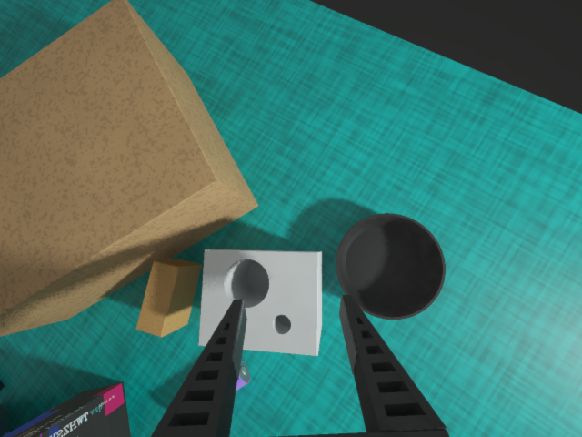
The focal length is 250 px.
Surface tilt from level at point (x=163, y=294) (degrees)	0°
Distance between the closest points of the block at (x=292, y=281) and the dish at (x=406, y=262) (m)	0.011 m
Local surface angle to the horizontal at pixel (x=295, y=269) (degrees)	0°
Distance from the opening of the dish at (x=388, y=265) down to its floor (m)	0.021 m
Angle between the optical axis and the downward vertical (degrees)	12°
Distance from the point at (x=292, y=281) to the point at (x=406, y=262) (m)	0.105 m
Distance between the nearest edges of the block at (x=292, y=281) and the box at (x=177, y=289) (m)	0.034 m
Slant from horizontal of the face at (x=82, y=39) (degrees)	0°
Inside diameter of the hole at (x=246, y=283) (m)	0.031 m
